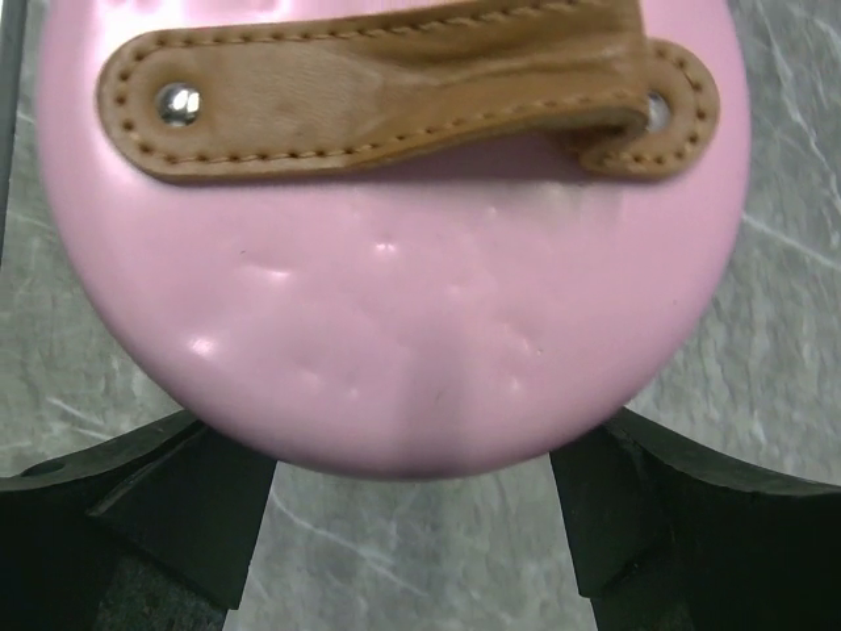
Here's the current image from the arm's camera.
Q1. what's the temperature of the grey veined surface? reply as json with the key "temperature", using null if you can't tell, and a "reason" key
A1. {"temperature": null, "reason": "can't tell temperature from a photo"}

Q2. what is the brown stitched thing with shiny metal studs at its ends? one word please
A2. handle

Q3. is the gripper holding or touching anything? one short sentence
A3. its black jaws seem to be at the edge of a shiny pink rounded object, though it's hard to tell if they're gripping it.

